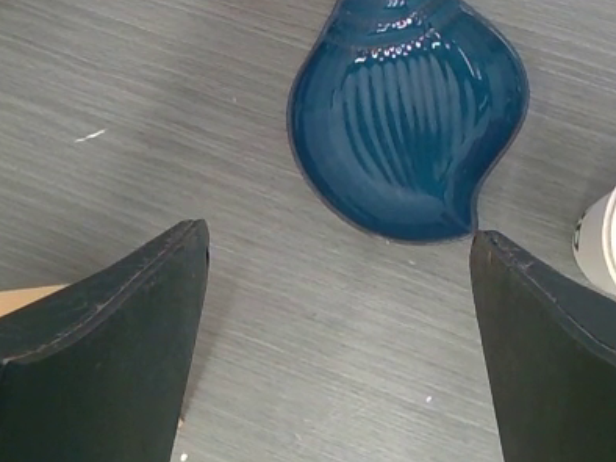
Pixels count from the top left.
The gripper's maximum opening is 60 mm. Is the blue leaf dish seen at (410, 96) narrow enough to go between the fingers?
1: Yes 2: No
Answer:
2
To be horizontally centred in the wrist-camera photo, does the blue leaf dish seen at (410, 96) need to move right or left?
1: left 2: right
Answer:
1
